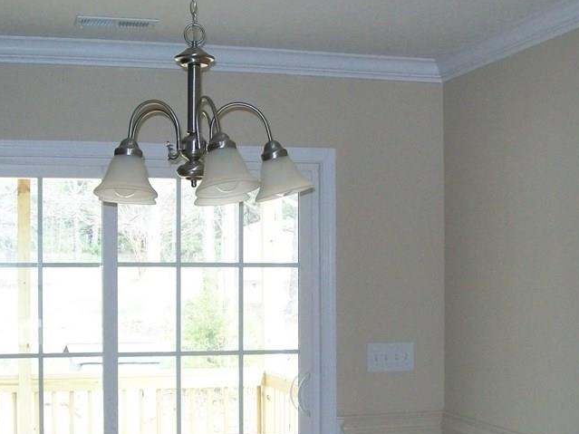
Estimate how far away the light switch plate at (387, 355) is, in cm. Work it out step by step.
Edge pixels: (366, 358), (414, 356)
Actual size ≈ 20.7 cm
Size in the image = √((414 − 366)² + (358 − 356)²) = 48 px
Focal length ≈ 960 px
Depth = focal length × actual size ÷ size in the image = 960 × 20.7 ÷ 48 = 414.0 cm
